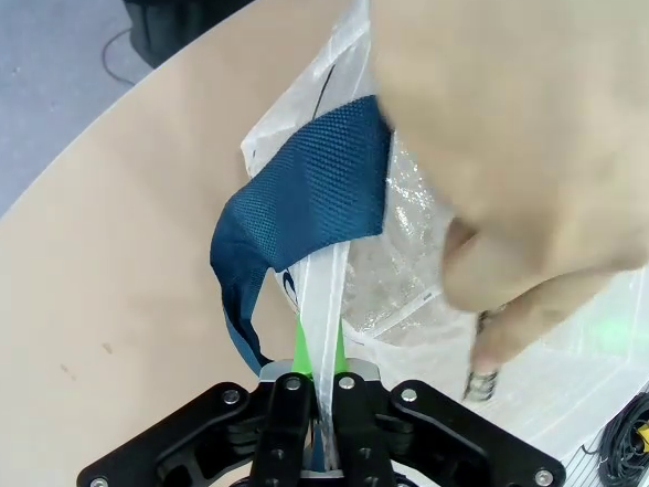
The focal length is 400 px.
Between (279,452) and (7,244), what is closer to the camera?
(279,452)

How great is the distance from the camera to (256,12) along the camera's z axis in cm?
43.3

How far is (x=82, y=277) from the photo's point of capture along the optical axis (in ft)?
1.153

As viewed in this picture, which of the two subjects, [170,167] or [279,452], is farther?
[170,167]

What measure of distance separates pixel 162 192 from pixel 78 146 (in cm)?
11.3

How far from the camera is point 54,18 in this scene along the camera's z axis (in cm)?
110.5

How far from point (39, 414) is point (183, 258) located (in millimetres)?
237

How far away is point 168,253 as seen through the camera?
1.235 ft

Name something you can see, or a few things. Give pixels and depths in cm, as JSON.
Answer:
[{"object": "navy strap", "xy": [307, 196], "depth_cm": 11.4}]

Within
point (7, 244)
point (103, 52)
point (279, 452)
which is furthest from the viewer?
point (103, 52)

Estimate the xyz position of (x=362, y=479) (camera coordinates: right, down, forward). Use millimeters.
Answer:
(8, 48, 72)

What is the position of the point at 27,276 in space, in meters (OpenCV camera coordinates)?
(-0.309, 0.034, 0.335)

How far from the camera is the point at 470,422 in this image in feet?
0.306

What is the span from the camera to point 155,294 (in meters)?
0.368

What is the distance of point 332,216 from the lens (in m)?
0.113

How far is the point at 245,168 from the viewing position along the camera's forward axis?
0.406 meters

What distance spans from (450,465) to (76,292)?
382 mm

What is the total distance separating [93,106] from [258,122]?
103.8cm
